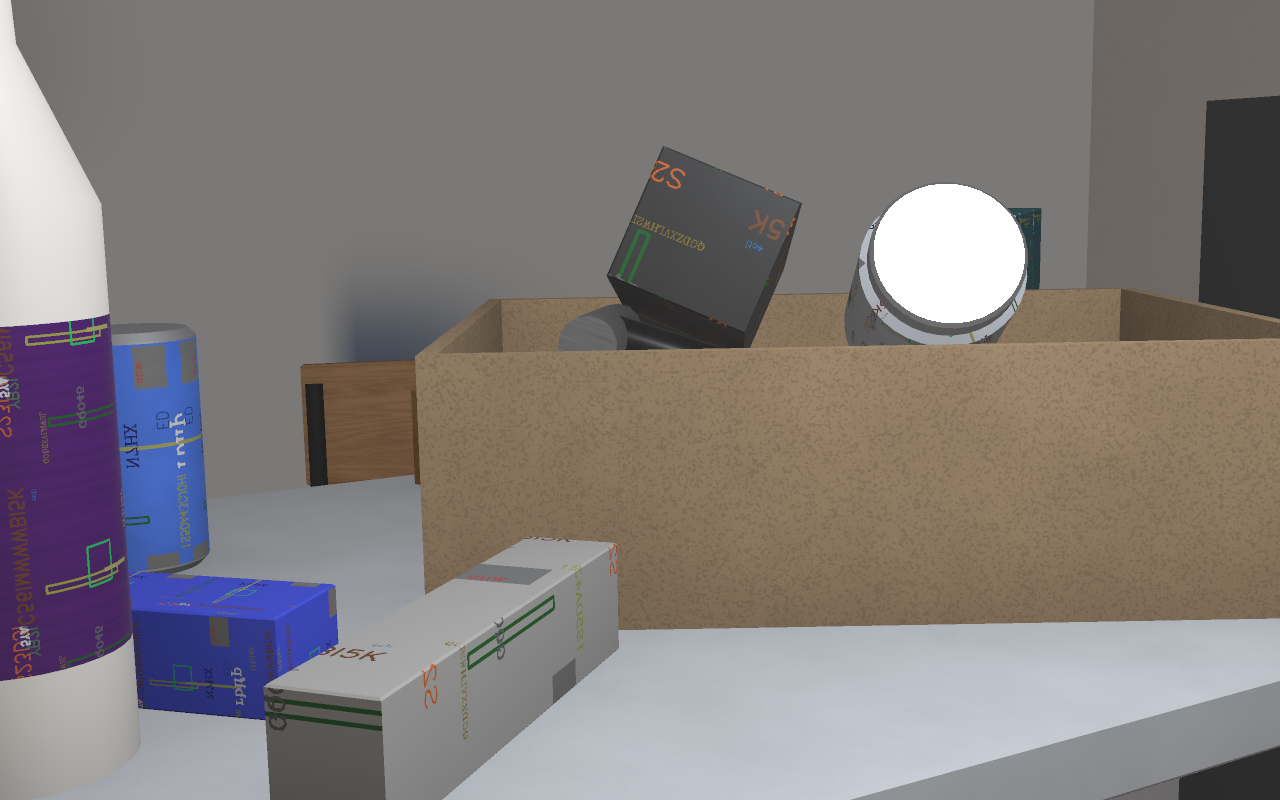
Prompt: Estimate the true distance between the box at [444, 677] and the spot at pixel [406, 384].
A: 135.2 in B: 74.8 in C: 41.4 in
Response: B

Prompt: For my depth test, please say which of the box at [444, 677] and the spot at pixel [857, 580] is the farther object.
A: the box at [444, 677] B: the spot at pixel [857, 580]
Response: B

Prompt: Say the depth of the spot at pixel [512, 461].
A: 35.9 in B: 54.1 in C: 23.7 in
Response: C

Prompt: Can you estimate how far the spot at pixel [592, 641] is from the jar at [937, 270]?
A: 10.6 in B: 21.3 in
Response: A

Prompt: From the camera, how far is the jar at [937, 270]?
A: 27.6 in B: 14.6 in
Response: A

